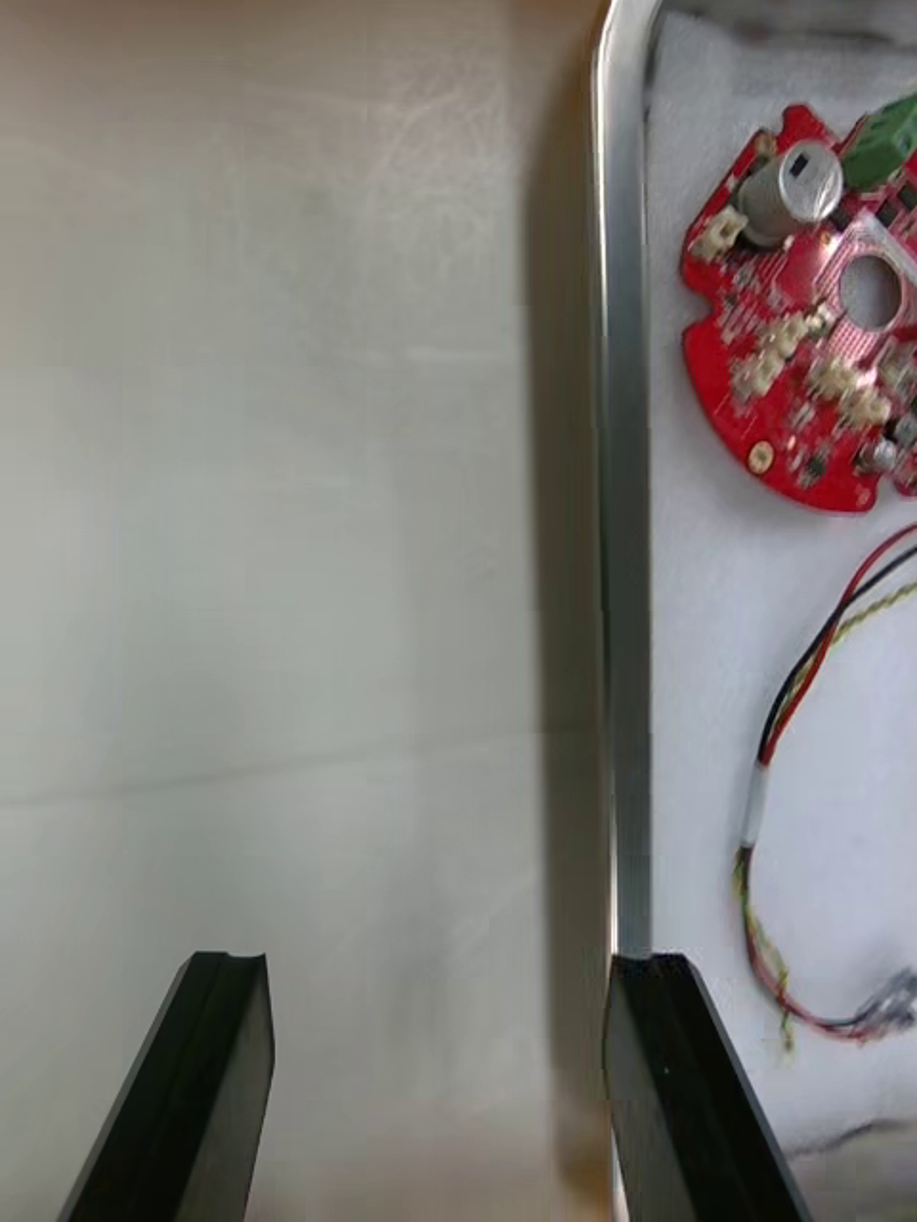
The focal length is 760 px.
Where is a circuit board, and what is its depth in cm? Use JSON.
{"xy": [782, 358], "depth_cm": 18.6}
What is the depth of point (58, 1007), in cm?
18.9
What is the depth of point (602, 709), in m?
0.189
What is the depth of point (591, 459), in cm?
18.1
